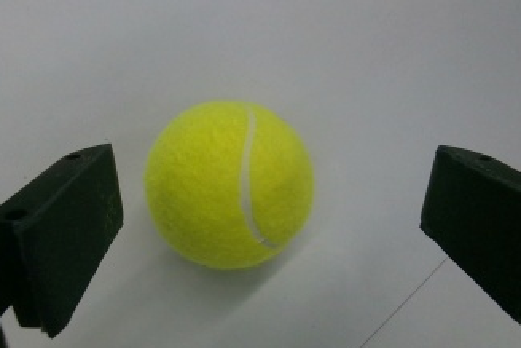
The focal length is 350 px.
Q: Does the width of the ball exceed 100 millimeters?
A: no
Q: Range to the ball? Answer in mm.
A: 109 millimeters
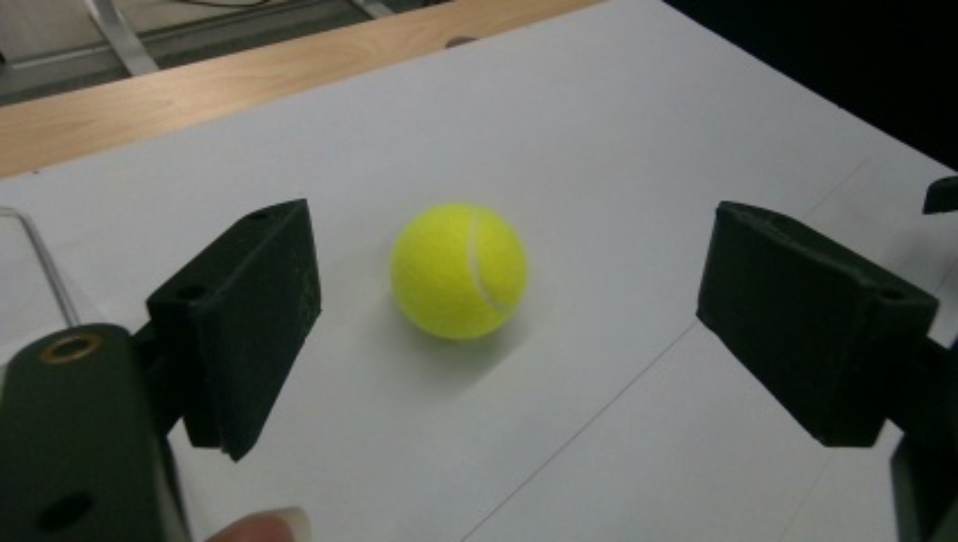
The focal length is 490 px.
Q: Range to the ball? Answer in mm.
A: 211 millimeters
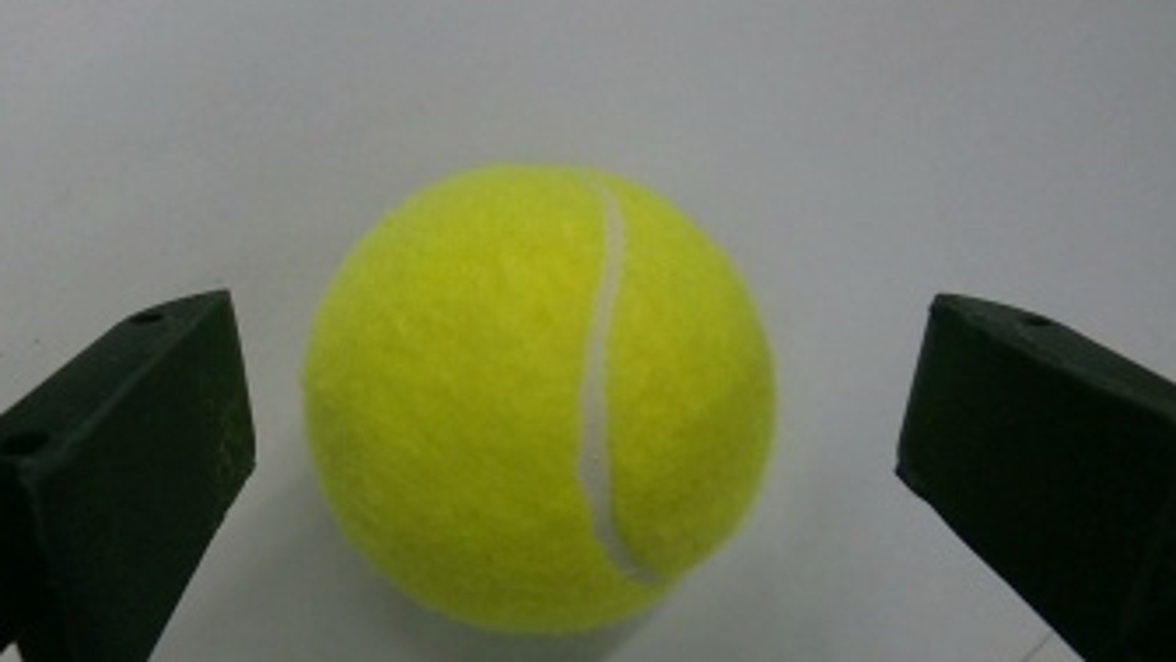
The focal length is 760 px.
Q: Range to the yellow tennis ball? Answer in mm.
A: 80 millimeters
